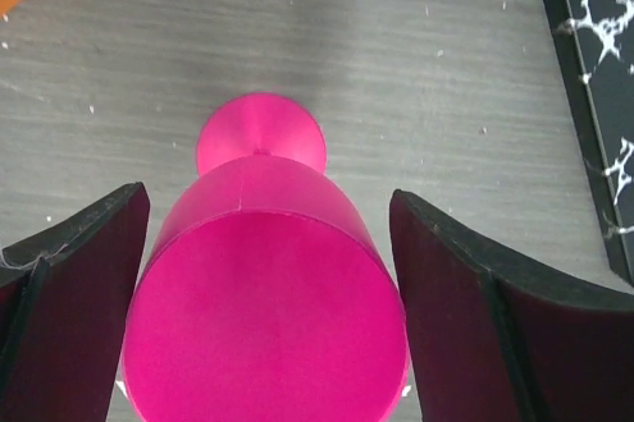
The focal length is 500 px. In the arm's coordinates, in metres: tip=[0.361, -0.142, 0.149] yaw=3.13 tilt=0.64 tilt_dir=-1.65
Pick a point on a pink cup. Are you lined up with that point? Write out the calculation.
Pink cup: at (267, 340)
Where the gripper would land if lowered vertically: (266, 198)
Error right in the image ~ -0.001 m
Error up in the image ~ -0.027 m
Image right, in the arm's axes = (cos(yaw), sin(yaw)) = (cos(3.13), sin(3.13)) = (-1.000, 0.012)
Image up, in the arm's axes = (-sin(yaw), cos(yaw)) = (-0.012, -1.000)
Move = error right * image right + error up * image up = -0.001 * (-1.000, 0.012) + (-0.027) * (-0.012, -1.000) = (0.001, 0.027) m
New position = tip + move = (0.361, -0.142) + (0.001, 0.027) = (0.362, -0.115) m
Length of the move = sqrt(0.001**2 + 0.027**2) = 0.027 m
Lined up (within 0.02 m)? 0.027 >= 0.02, so no
